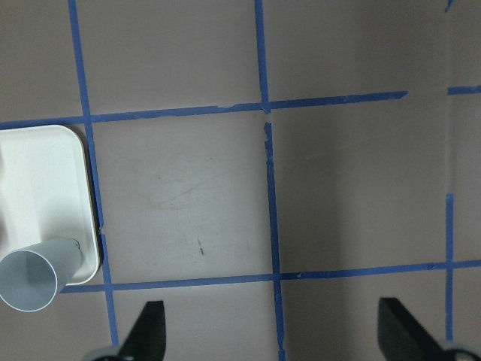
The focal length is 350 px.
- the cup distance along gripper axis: 29 centimetres
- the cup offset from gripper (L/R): 29 centimetres to the left
